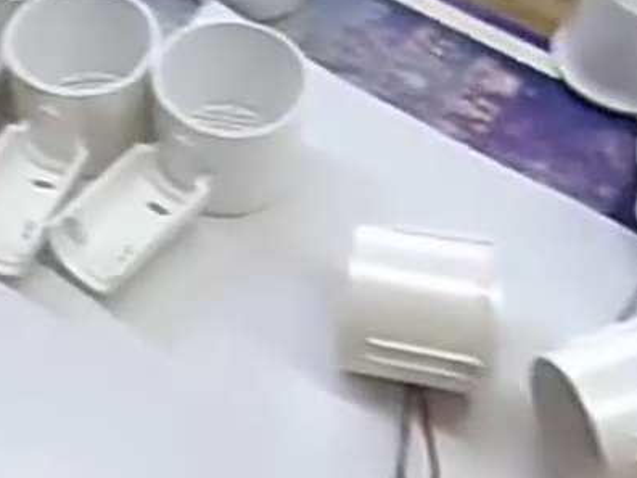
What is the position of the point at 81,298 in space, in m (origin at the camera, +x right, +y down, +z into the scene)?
(-0.089, 0.022, 0.419)

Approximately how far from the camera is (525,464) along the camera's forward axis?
406 mm

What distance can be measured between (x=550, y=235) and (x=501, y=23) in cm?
13.8

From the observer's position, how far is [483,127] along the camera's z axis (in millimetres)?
498

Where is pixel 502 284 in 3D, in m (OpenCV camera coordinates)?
(0.067, 0.016, 0.440)

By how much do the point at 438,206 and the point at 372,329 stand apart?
0.09 meters

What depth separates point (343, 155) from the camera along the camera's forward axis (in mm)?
466

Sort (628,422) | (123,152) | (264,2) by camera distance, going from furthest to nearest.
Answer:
(264,2)
(123,152)
(628,422)

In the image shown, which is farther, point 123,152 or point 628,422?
point 123,152

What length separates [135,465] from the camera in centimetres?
39.1

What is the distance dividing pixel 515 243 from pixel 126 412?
0.16 metres

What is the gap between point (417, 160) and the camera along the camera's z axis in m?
0.47

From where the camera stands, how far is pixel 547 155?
1.622 feet

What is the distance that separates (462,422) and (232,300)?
93 mm

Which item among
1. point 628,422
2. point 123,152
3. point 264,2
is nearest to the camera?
point 628,422

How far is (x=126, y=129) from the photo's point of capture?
0.43 m

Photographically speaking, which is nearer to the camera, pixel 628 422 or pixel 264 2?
pixel 628 422

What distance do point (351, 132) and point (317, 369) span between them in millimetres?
108

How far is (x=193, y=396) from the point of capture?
0.41 m

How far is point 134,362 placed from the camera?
16.21 inches

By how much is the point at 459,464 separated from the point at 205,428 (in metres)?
0.09

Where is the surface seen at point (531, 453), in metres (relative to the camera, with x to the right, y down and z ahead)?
(0.070, 0.072, 0.408)
